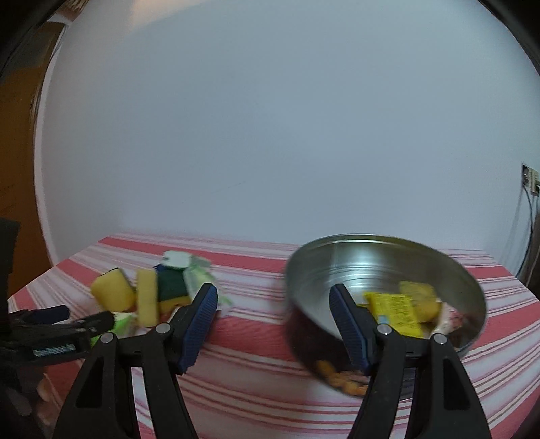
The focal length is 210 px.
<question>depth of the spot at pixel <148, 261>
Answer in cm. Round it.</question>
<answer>That's 36 centimetres.</answer>
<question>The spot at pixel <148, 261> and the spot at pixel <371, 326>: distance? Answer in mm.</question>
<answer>My estimate is 405 millimetres.</answer>
